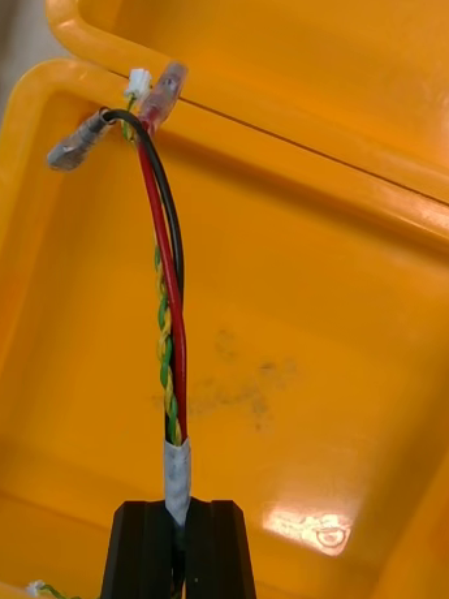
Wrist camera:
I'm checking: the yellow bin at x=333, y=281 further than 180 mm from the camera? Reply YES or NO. YES.
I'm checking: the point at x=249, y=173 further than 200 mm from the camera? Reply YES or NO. YES.
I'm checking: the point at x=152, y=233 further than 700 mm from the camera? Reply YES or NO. NO.
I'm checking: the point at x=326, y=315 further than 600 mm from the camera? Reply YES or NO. NO.
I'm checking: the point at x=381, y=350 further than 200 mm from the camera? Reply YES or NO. YES.
